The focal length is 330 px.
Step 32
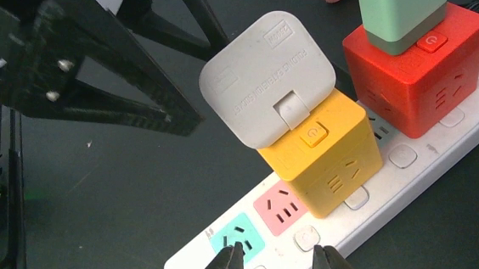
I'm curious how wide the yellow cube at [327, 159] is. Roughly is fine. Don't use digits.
Six centimetres.
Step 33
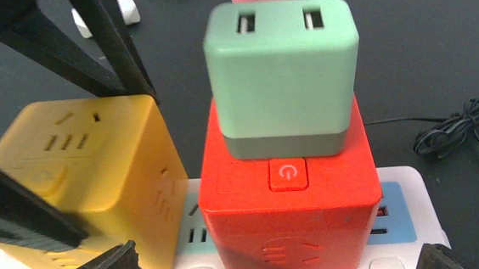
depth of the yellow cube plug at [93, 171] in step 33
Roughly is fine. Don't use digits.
Twelve centimetres.
